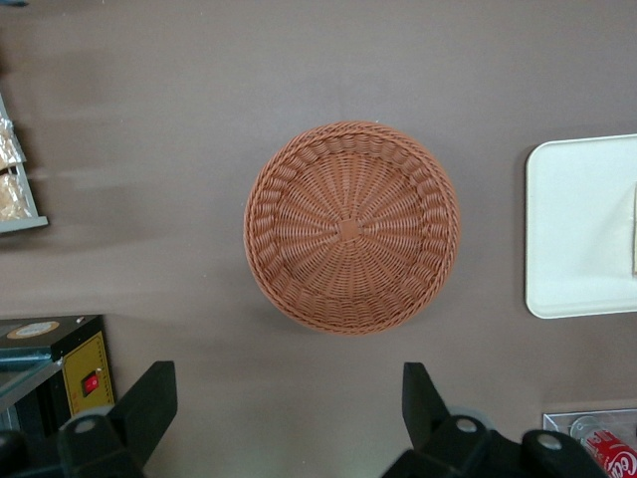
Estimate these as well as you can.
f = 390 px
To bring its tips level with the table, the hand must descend 42 centimetres.
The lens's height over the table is 57 centimetres.
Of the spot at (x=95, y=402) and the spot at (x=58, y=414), the spot at (x=95, y=402) is lower.
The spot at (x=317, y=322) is 5 centimetres above the table.
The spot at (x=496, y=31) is 0 centimetres above the table.
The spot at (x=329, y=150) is 2 centimetres above the table.
